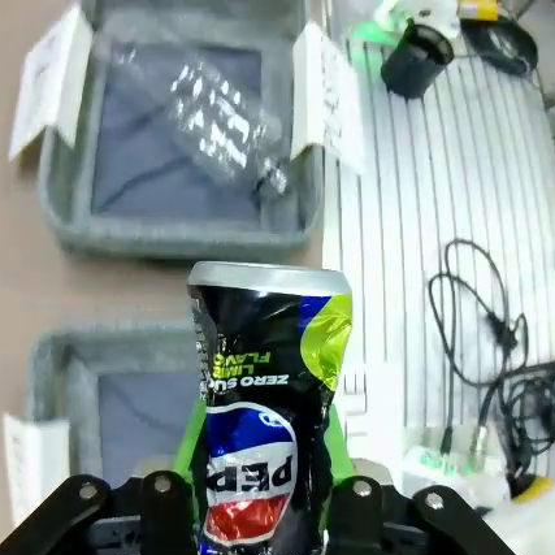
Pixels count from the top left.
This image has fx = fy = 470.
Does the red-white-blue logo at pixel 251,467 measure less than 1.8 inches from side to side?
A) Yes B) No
A
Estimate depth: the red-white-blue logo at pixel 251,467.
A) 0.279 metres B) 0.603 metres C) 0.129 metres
C
